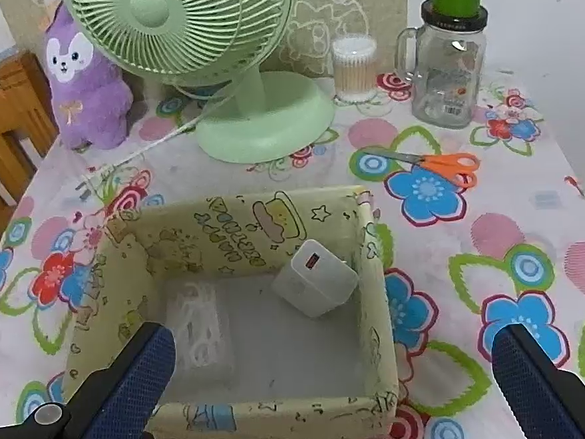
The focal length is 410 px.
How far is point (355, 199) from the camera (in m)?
0.281
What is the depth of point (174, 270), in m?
0.328
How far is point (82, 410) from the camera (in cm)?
6.7
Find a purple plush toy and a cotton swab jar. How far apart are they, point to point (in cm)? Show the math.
Purple plush toy: pixel (89, 92), depth ≈ 44.6 cm
Cotton swab jar: pixel (352, 53), depth ≈ 46.1 cm
Offset across the image ≈ 33.9 cm
Depth offset = 46.1 − 44.6 = 1.5 cm
Straight-line distance = √(offset across the image² + depth offset²) = √(33.9² + 1.5²) = 33.9 cm
